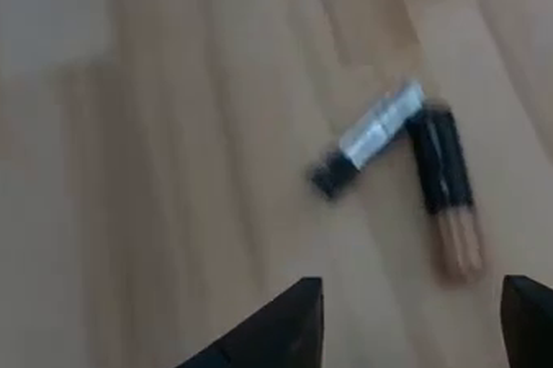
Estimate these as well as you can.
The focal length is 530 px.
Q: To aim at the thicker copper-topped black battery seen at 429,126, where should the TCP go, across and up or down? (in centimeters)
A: 1 to the right, then 2 up
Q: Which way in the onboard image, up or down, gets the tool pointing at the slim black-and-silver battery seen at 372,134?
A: up
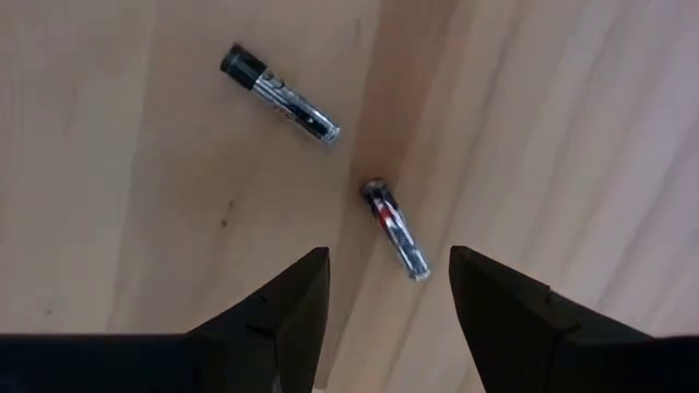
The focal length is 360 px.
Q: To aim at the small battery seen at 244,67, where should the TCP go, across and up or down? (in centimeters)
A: 4 to the left, then 6 up
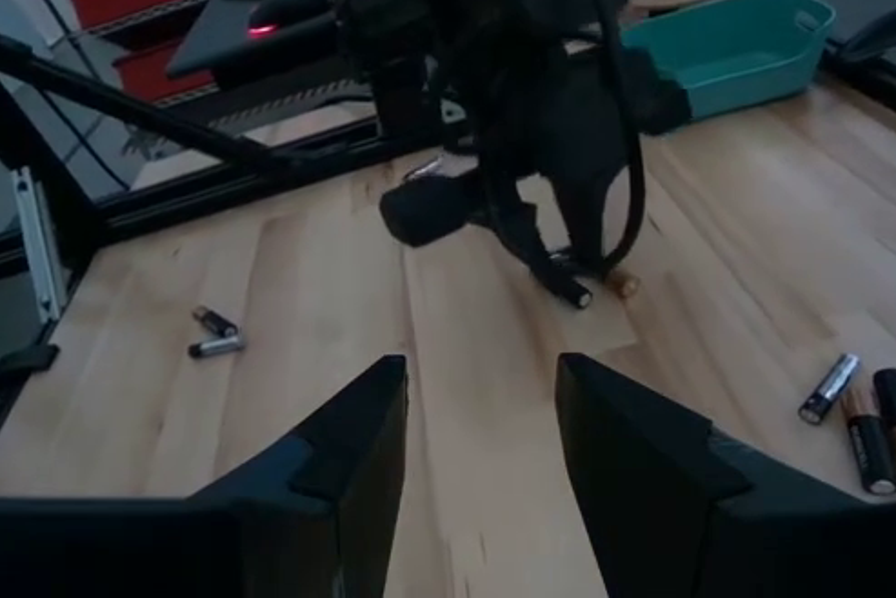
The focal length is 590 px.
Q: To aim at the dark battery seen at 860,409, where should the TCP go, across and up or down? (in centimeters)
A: 19 to the right, then 10 down
